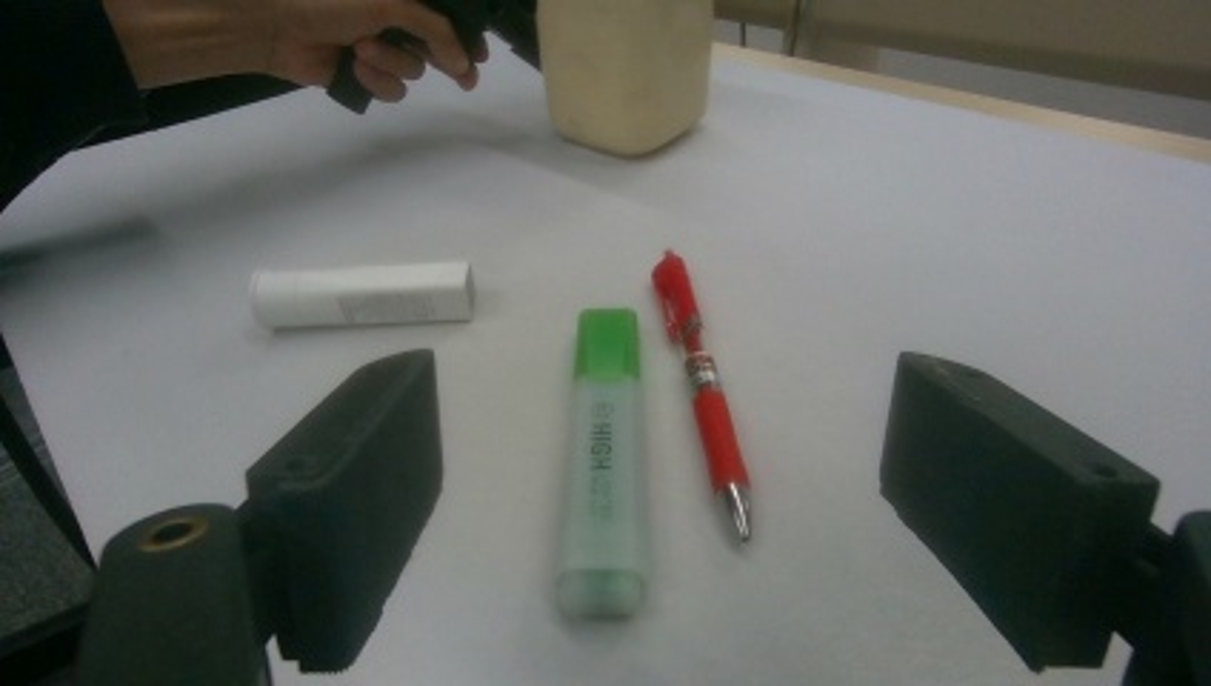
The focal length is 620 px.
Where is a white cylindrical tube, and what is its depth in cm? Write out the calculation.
Location: (361, 295)
Opposite edges: (252, 301), (472, 291)
Span in the image = √((472 − 252)² + (301 − 291)²) = 220 px
Physical span ≈ 9.1 cm
Depth = focal length × physical span / span in the image = 620 × 9.1 / 220 = 25.6 cm
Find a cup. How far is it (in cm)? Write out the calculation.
Location: (624, 72)
Opposite edges: (544, 78), (706, 78)
Span in the image = 706 − 544 = 162 px
Physical span ≈ 9.8 cm
Depth = focal length × physical span / span in the image = 620 × 9.8 / 162 = 37.5 cm
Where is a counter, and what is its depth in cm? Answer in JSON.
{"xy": [929, 244], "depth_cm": 29.5}
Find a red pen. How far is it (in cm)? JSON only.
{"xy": [701, 387], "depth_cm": 21.6}
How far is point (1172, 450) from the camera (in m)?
0.199
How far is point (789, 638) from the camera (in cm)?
16.1
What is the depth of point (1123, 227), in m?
0.298
